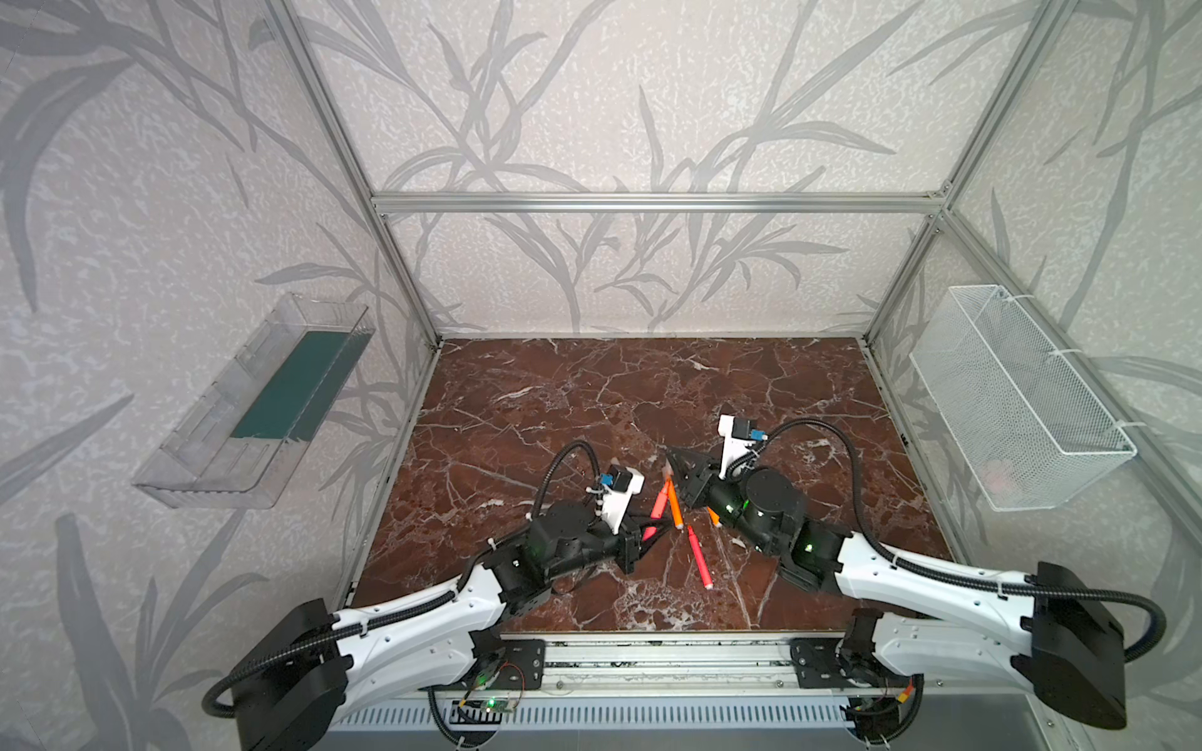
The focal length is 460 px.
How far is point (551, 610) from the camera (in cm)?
81.0
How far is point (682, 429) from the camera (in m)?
1.054
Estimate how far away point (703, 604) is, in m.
0.818
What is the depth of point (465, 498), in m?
0.945
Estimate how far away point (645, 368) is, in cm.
117.3
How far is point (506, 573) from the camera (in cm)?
59.2
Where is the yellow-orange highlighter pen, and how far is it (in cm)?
(677, 517), 90.7 cm
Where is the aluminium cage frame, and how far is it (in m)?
(429, 328), 1.226 m
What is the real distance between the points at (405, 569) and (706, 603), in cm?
55.6
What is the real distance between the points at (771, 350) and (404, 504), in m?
0.936
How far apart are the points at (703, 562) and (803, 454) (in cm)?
34.1
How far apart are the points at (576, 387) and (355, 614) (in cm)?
71.5
